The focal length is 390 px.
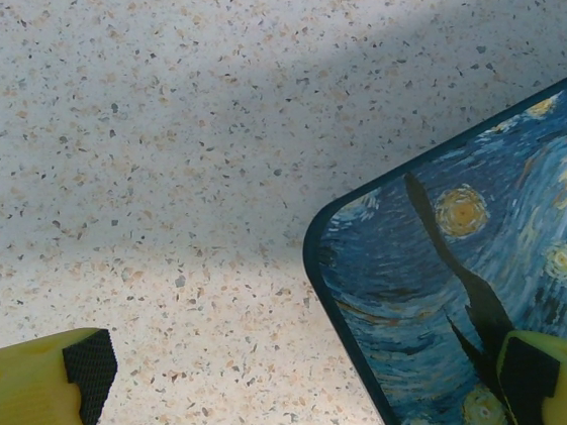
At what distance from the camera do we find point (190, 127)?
177mm

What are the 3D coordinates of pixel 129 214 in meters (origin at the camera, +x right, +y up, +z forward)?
(-0.067, -0.001, 0.174)

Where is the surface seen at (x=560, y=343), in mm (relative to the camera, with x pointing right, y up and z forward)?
(57, -27, 79)

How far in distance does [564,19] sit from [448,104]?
0.07 meters

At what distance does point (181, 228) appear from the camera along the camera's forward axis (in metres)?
0.17

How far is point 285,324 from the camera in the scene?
166 millimetres

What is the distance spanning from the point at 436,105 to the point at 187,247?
12.7cm

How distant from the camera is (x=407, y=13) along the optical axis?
0.587 feet

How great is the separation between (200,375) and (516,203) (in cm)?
13.6

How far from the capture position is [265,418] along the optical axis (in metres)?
0.16

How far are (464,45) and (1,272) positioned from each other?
230mm

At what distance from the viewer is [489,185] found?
111 mm

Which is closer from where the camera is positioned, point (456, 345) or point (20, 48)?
point (456, 345)

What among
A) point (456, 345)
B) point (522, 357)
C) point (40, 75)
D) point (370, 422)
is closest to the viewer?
point (522, 357)

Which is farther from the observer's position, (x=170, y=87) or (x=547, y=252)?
(x=170, y=87)

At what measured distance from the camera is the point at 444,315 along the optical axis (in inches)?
4.23

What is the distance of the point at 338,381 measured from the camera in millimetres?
163

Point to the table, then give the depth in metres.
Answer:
(177,116), 0.178 metres
